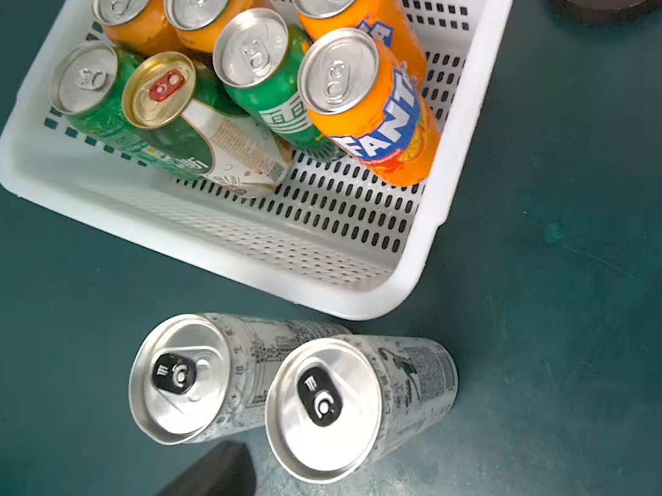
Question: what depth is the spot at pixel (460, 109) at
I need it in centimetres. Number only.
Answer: 24.1

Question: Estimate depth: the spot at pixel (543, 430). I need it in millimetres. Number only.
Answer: 279

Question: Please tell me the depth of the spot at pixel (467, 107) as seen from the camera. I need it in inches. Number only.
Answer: 9.4

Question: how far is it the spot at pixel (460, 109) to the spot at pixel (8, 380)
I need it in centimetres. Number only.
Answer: 48.8

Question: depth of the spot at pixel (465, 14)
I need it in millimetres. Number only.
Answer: 334

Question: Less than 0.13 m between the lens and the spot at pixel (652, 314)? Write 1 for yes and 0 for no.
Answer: 0

